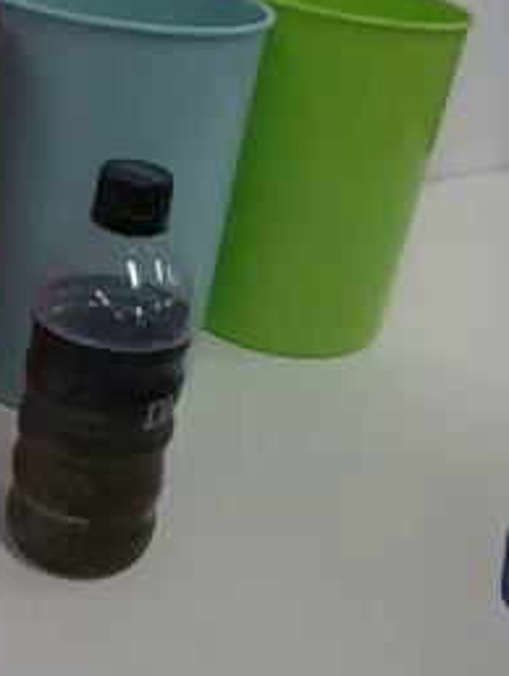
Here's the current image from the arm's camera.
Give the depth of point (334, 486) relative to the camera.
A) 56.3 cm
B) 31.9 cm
A
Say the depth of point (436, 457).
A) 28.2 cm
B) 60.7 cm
B
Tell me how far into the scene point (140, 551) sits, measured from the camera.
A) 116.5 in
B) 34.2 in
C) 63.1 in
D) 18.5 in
D
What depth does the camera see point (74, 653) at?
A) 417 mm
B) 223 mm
A
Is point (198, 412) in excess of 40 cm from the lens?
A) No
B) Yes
B
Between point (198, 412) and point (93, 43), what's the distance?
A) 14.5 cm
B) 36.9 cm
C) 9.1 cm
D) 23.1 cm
D
